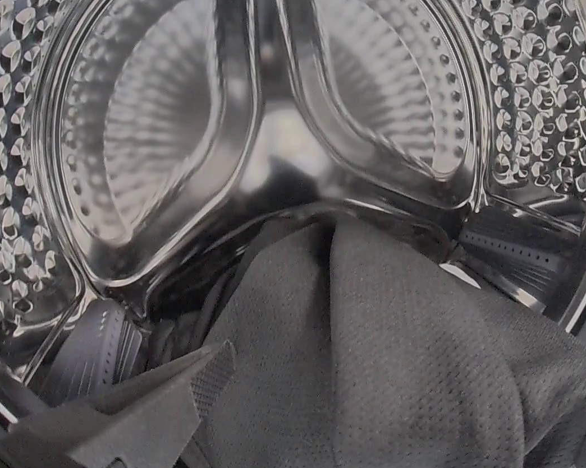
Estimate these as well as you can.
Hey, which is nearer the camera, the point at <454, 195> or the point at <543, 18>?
point at <543, 18>
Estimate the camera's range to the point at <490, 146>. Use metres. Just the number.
0.268
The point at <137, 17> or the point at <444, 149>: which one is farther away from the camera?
point at <444, 149>
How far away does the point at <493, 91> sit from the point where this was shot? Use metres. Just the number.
0.229
